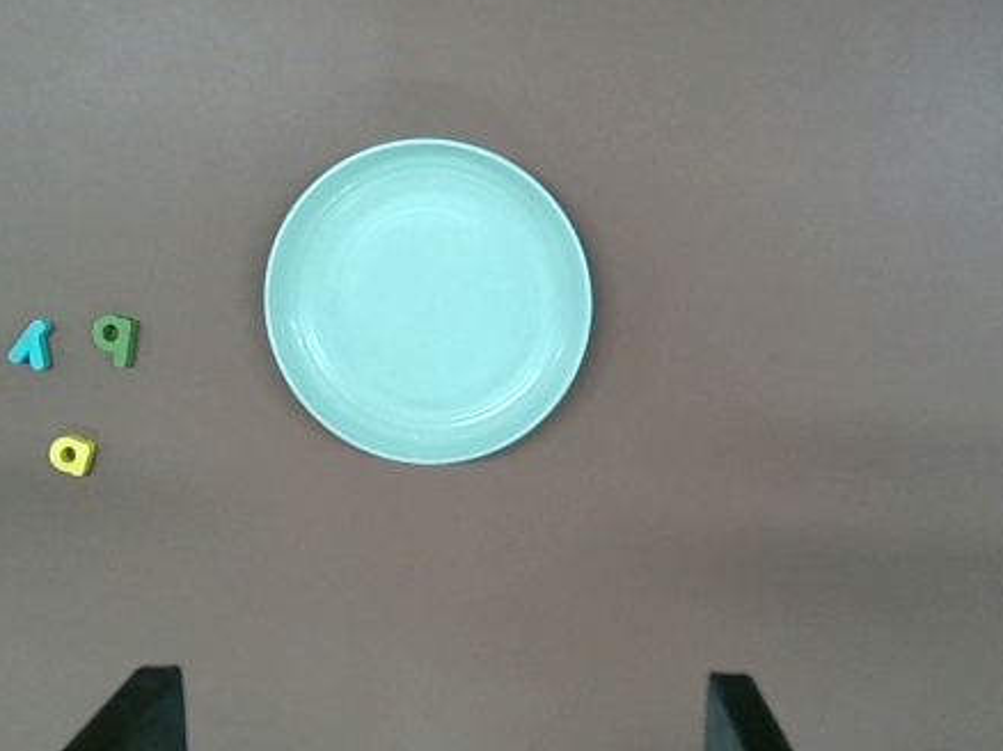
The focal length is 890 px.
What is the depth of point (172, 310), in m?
0.57
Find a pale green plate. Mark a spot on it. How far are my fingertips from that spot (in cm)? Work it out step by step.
Where the fingertips would meet: at (453, 692), depth: about 16.4 cm
Pale green plate: at (429, 301), depth: about 55.7 cm
Ahead = object depth - fingertip depth = 55.7 - 16.4 = 39.3 cm
Right of the fingertips: about -4.1 cm
Down from the fingertips: about -10.3 cm
Total distance = sqrt(ahead^2 + right^2 + down^2) = sqrt(39.3^2 + (-4.1)^2 + (-10.3)^2) = 40.8 cm
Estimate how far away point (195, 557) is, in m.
0.60
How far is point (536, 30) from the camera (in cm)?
52.9
